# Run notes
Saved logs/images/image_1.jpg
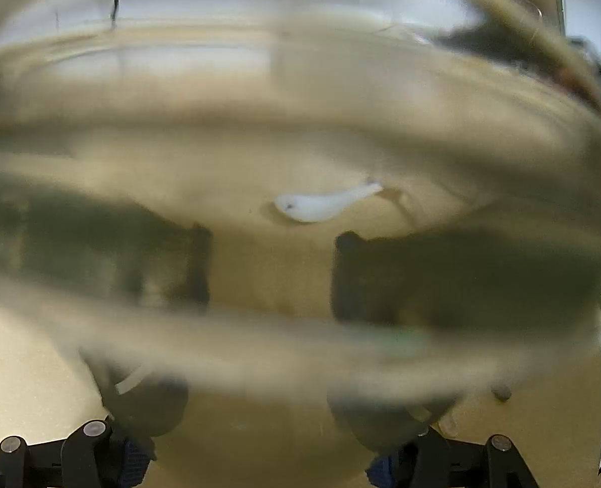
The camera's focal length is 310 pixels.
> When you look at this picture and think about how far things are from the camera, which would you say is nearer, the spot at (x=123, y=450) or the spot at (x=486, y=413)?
the spot at (x=123, y=450)
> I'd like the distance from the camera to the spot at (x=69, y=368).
13.5 cm
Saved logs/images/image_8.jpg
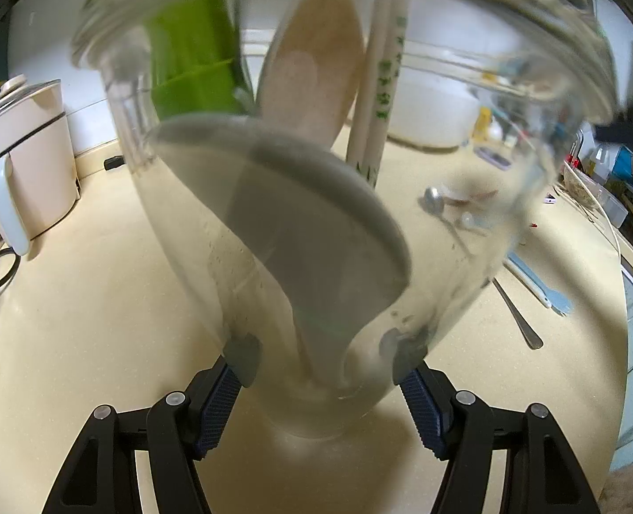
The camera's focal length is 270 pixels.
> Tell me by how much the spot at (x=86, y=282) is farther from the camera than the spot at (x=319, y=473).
7.7 cm
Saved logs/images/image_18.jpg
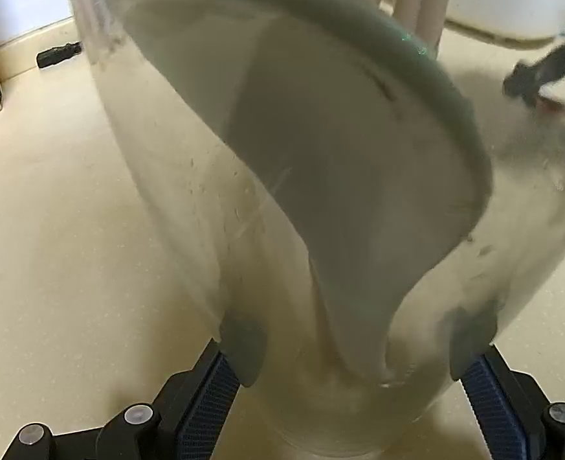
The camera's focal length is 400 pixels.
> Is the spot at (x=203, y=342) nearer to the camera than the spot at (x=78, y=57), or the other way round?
the spot at (x=203, y=342)
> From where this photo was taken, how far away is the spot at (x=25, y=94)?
33.9 cm
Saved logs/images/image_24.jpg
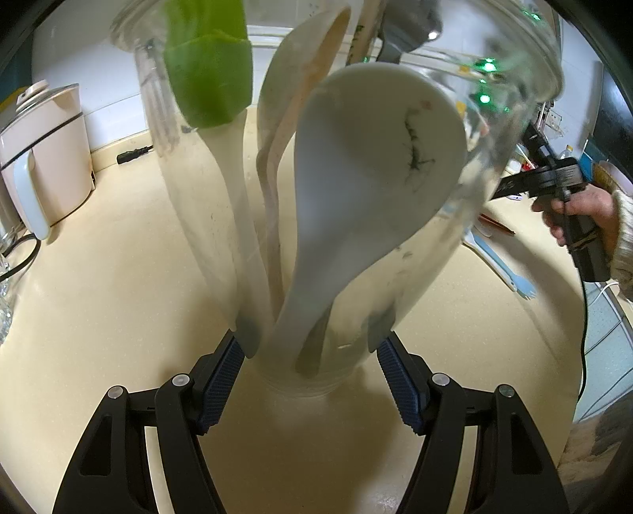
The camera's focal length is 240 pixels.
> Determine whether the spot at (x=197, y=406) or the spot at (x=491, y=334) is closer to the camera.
the spot at (x=197, y=406)
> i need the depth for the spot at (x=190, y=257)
18.2 cm
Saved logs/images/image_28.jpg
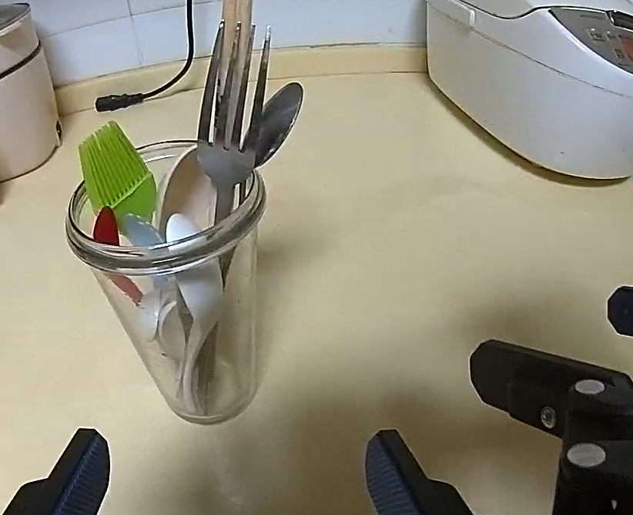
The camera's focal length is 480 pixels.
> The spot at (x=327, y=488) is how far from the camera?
24.5 cm
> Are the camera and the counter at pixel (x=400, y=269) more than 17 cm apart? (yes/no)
yes
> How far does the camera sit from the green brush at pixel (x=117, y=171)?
18.9 cm
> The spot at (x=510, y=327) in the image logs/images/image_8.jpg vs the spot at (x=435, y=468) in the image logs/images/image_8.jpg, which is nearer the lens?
the spot at (x=435, y=468) in the image logs/images/image_8.jpg
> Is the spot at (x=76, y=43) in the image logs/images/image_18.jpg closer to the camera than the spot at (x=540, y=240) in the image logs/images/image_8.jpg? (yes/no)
no
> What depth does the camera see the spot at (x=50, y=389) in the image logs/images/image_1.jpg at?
12.0 cm
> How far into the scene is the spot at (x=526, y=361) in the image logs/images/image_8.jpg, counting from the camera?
13.8 cm
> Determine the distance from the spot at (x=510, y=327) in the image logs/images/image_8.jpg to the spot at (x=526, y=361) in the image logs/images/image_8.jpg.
3.1 cm
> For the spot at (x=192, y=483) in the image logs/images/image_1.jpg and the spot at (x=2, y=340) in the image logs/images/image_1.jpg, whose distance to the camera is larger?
the spot at (x=2, y=340) in the image logs/images/image_1.jpg
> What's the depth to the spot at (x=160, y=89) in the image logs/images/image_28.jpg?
59.5 cm
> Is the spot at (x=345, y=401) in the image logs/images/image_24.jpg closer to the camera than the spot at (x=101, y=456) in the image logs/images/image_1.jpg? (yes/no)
no
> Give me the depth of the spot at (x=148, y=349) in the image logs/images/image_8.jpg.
13.8 cm
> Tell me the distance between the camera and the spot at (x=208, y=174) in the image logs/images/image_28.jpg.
18.9 cm
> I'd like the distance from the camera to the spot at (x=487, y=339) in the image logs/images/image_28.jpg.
32.7 cm
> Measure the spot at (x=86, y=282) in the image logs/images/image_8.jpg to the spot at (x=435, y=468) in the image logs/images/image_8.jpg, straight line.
28.3 cm
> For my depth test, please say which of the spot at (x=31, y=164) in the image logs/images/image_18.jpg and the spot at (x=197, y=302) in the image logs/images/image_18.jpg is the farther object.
the spot at (x=31, y=164) in the image logs/images/image_18.jpg
